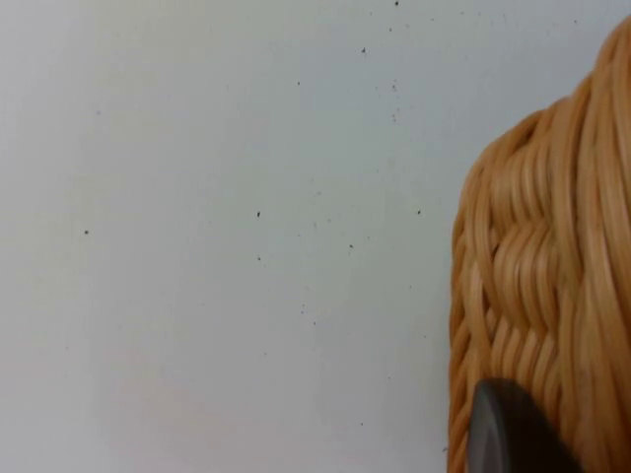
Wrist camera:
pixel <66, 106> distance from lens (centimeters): 17
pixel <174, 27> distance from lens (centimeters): 18
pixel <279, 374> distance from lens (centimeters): 20
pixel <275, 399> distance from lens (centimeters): 20
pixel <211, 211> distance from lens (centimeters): 19
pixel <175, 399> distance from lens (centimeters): 19
